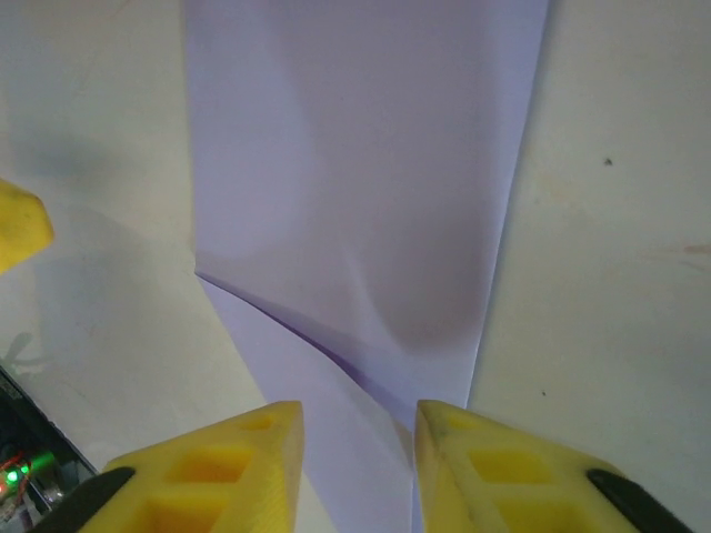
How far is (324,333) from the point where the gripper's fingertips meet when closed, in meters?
0.032

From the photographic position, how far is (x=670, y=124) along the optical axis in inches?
2.61

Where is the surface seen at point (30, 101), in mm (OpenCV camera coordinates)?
(-148, -76, 198)

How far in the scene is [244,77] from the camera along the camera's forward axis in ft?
0.379

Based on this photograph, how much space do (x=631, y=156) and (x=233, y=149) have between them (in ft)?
0.320

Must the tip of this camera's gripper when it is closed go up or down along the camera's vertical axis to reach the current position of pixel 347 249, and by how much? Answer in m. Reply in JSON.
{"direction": "up", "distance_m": 0.038}

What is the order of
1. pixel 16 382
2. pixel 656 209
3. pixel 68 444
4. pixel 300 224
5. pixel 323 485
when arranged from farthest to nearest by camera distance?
pixel 16 382, pixel 68 444, pixel 323 485, pixel 300 224, pixel 656 209

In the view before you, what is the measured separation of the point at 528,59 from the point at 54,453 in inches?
14.53

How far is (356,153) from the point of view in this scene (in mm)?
101

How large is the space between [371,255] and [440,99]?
3.8cm

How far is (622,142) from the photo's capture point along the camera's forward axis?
0.230 ft

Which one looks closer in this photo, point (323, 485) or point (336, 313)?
point (336, 313)

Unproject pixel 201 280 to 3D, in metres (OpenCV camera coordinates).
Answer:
(-0.052, 0.005, 0.150)

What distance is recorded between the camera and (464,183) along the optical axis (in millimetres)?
87

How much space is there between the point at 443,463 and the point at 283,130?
3.36 inches

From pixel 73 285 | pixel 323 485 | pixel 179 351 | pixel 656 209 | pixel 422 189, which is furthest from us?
pixel 73 285

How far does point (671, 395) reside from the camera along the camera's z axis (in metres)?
0.075

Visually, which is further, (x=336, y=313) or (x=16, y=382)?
(x=16, y=382)

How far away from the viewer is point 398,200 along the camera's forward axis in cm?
9.7

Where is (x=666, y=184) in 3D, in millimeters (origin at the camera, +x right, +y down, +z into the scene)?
(49, -13, 68)

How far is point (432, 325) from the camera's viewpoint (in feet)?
0.328

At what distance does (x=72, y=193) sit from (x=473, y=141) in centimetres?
18.6

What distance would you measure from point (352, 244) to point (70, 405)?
258 mm

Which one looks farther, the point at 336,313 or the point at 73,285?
the point at 73,285

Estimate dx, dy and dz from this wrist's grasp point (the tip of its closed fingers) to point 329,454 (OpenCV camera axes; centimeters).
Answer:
(-0.9, 2.4, 3.9)

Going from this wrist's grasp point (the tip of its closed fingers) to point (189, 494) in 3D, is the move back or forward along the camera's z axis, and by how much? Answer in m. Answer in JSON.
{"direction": "back", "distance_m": 0.035}

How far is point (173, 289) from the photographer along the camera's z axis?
0.163 meters
